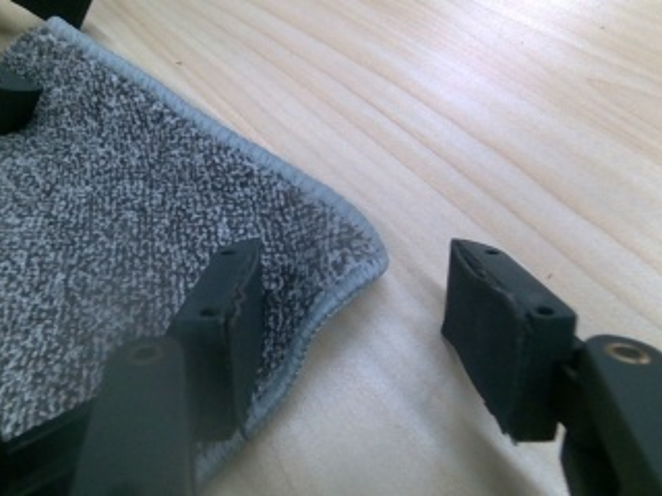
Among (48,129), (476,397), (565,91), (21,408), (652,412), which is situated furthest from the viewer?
(565,91)

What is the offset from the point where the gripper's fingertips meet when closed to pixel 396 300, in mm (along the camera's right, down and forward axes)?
(11, 7, 1)

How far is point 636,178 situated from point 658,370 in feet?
0.300

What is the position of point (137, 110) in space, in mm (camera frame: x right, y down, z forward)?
(-56, -40, 128)

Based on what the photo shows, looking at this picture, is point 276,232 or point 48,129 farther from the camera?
point 48,129

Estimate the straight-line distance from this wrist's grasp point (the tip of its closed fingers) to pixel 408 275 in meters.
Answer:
0.016

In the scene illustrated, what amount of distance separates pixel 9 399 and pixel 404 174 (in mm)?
110

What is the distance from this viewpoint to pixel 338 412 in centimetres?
10.0

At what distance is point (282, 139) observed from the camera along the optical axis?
143 millimetres

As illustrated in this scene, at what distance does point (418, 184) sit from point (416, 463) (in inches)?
2.95

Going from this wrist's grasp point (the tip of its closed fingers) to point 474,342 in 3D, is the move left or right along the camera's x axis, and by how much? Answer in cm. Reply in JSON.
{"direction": "right", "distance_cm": 2.1}

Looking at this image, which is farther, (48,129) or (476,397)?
(48,129)

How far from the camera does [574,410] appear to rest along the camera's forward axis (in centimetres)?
6.8

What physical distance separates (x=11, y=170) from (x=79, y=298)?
0.167ft

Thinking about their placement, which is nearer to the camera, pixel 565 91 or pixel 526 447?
pixel 526 447

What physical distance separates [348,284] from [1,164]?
10.1 centimetres

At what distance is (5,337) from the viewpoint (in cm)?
8.7

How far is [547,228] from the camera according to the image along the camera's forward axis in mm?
125

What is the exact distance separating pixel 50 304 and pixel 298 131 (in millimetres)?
88

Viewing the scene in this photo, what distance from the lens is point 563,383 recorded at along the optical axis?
0.227ft

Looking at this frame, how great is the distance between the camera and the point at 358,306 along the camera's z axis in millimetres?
112

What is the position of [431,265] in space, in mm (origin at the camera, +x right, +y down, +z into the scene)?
(26, 5, 119)

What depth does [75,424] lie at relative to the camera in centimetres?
5.9

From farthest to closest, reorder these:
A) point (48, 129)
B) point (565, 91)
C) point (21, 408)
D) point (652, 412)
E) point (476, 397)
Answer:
1. point (565, 91)
2. point (48, 129)
3. point (476, 397)
4. point (21, 408)
5. point (652, 412)

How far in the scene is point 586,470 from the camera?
0.065 m

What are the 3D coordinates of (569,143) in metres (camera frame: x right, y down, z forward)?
(0.074, -0.032, 0.141)

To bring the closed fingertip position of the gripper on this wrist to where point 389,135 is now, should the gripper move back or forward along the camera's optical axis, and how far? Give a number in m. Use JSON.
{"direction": "forward", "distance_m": 0.031}
